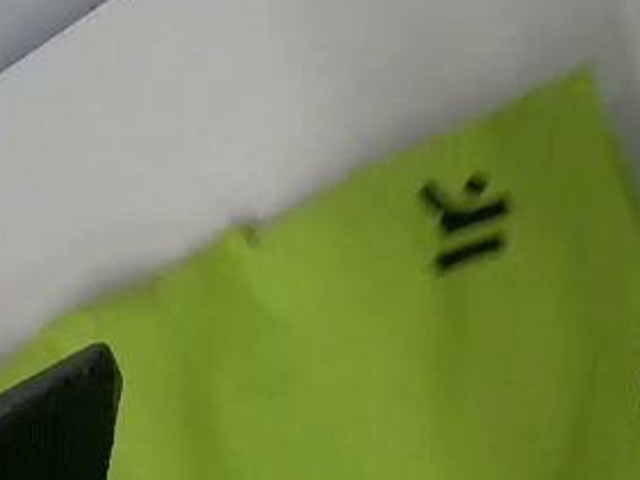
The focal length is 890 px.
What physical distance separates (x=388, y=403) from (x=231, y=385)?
0.228ft

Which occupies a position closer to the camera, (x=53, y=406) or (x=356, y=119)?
(x=53, y=406)

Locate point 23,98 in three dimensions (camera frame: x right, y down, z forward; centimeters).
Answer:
(-13.9, -6.7, 44.5)

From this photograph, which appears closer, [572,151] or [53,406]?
[53,406]

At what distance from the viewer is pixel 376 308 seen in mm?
333

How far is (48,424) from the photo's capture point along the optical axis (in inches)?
4.38

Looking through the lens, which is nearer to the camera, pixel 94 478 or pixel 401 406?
pixel 94 478

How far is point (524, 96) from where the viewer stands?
0.997 ft

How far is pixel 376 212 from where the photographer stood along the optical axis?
1.090ft

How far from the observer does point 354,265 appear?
338 mm

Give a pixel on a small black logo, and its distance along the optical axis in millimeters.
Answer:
(465, 221), 312 millimeters

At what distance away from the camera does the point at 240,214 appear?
37.4cm

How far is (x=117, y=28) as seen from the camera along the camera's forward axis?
410mm

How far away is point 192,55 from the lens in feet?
1.27

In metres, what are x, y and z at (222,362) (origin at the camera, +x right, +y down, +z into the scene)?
(-0.039, 0.049, 0.368)

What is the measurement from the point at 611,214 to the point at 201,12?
0.19 metres

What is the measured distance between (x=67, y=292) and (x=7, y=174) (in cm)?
6.8

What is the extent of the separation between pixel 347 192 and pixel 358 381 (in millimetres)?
70
